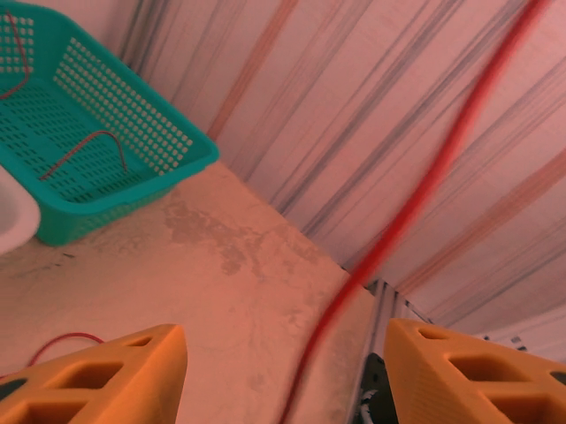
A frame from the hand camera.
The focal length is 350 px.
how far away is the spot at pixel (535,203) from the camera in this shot 22.7 in
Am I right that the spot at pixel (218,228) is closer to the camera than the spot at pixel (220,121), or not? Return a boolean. True
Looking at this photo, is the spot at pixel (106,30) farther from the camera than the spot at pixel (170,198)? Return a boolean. True
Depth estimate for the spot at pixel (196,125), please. 30.1 in
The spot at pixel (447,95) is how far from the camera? 22.4 in
